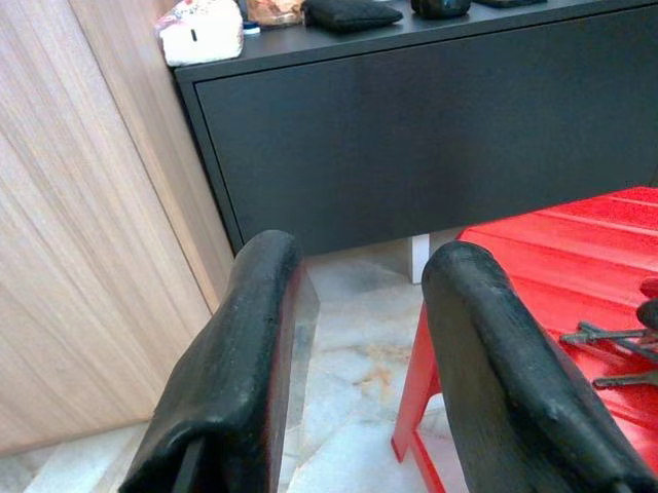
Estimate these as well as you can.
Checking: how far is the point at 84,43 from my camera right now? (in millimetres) 350 millimetres.
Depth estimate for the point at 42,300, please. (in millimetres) 502 millimetres.
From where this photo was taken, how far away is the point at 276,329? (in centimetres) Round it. 7 centimetres.
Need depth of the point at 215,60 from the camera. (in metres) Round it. 0.54 metres.
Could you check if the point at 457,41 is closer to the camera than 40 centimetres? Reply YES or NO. NO.
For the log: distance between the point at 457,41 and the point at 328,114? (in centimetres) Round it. 20 centimetres.
